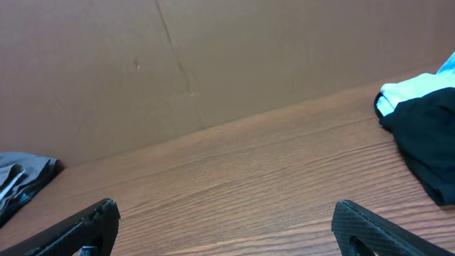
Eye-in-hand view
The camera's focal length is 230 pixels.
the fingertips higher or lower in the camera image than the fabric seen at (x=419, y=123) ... Lower.
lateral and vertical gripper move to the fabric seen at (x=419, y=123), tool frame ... Right: 27.4 cm and down: 5.9 cm.
